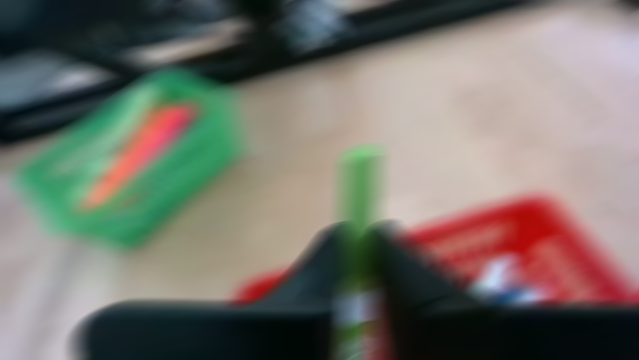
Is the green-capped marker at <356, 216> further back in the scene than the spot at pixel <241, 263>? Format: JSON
{"result": false}
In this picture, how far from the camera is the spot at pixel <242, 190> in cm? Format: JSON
{"result_cm": 26.7}
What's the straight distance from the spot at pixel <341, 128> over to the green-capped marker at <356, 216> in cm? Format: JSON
{"result_cm": 20.8}
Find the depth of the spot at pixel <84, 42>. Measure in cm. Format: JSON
{"result_cm": 33.7}
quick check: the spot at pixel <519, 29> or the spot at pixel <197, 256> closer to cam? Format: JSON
{"result": "spot at pixel <197, 256>"}
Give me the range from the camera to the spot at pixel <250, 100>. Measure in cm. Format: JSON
{"result_cm": 35.3}
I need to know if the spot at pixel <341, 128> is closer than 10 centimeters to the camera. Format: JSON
{"result": false}
